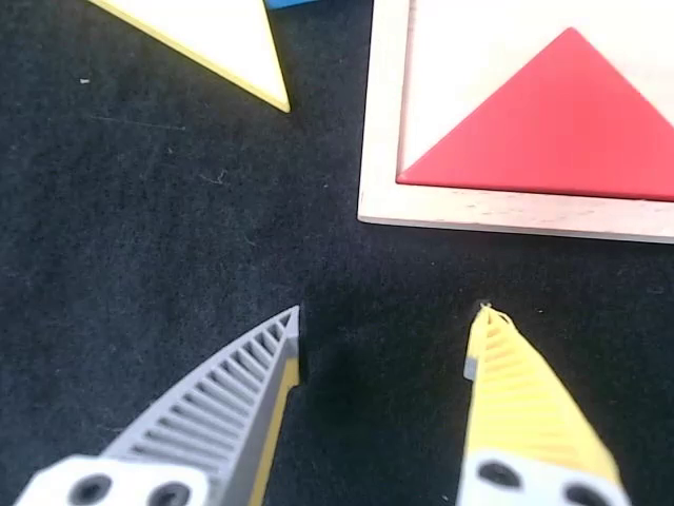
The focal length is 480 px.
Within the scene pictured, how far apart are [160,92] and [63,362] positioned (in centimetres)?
8.2

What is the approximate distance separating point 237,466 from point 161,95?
10.8cm

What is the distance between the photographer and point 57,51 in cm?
14.4

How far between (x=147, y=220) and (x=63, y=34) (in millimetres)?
63

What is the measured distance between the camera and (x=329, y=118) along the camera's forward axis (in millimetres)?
142

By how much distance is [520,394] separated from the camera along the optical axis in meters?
0.094

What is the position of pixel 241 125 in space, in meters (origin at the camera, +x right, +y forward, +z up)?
(-0.025, 0.142, 0.036)

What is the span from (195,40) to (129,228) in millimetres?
58

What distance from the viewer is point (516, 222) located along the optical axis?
0.133 meters

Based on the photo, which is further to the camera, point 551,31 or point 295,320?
point 551,31

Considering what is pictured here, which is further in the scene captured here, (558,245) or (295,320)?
(558,245)

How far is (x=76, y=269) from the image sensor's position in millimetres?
137

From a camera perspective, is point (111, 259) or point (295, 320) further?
point (111, 259)

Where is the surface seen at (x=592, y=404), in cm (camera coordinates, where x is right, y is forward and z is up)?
(7.4, 13.3, -4.4)

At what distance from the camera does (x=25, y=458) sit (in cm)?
13.2

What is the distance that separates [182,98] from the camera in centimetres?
14.2

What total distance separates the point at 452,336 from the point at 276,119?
0.081 metres

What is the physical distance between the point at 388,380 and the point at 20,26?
0.498 feet

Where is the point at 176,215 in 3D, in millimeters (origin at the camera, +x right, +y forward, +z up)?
(-43, 139, 9)

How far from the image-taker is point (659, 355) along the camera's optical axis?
135mm

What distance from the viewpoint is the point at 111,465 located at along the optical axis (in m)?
0.073
